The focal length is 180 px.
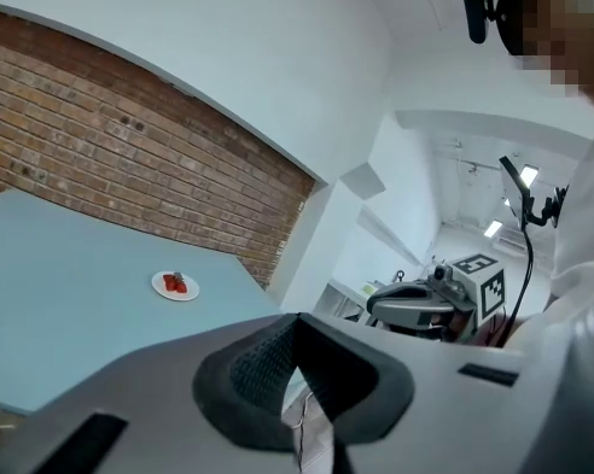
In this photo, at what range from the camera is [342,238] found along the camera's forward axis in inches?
54.72

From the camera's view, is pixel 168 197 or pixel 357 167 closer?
pixel 168 197

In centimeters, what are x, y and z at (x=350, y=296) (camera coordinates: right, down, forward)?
(45.1, 50.2, 147.0)

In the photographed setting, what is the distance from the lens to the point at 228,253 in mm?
1026

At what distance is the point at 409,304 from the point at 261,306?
0.57 meters

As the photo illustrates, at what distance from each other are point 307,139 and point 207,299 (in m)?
0.92

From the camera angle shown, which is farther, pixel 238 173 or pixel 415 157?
pixel 415 157

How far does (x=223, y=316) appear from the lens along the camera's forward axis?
0.51m

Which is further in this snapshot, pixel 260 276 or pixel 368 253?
pixel 368 253

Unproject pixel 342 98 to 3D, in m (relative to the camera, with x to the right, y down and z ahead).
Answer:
(0.295, -0.900, 0.981)

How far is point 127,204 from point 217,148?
0.49 metres

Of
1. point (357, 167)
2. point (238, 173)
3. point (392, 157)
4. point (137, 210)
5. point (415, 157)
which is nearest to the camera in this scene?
point (137, 210)

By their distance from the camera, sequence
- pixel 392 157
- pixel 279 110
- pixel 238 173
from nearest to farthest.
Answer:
pixel 279 110, pixel 238 173, pixel 392 157

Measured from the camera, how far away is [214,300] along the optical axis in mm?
558

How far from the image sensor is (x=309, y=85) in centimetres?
81.5

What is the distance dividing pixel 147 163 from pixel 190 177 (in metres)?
0.20

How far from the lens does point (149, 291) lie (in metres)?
0.43

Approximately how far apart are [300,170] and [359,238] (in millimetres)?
1248

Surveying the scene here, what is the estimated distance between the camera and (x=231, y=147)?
835mm

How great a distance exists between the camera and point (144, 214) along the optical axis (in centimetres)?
68.3

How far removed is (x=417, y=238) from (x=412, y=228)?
0.56 meters

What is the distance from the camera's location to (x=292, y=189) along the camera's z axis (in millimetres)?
1180

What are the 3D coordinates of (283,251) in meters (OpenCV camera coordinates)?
(-0.101, 0.106, 1.318)
